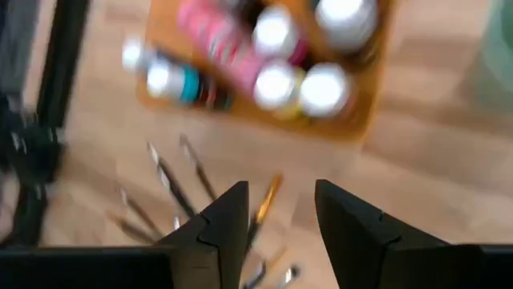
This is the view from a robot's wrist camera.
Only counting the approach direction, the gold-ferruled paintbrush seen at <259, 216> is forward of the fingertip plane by 6 in.
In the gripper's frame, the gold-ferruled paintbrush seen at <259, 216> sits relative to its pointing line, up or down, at 5 in down.
